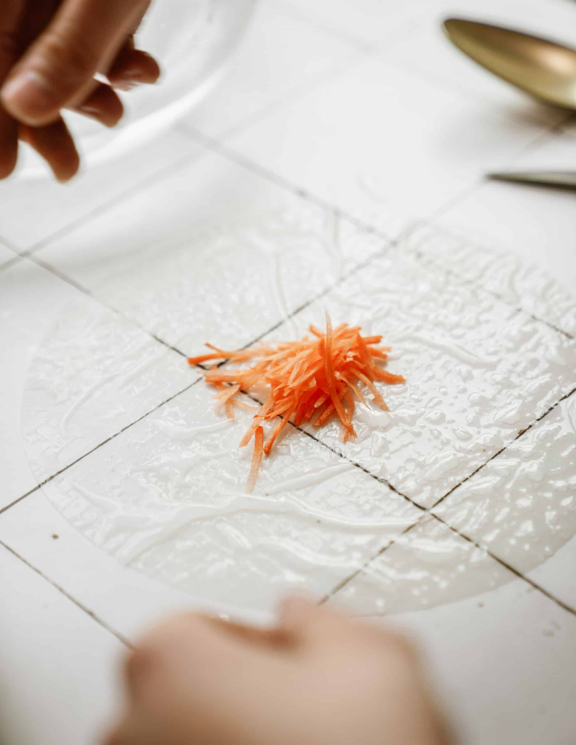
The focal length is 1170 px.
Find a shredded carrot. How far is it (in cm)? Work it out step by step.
Position in the image: (301, 381)
Edge pixels: (217, 402), (386, 361)
Span in the image = √((386 - 217)² + (402 - 361)²) = 174 px
True span ≈ 6.6 cm
Distance from the camera = focal length × true span / span in the image = 1170 × 6.6 / 174 = 44.4 cm
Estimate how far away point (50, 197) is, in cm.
54.8
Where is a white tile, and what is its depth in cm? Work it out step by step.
Position in the image: (211, 511)
Edge pixels: (12, 508), (411, 523)
Span in the image = √((411 - 12)² + (523 - 508)²) = 399 px
True span ≈ 14.1 cm
Distance from the camera = focal length × true span / span in the image = 1170 × 14.1 / 399 = 41.3 cm
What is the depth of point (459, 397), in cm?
44.6
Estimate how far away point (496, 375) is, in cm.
45.4
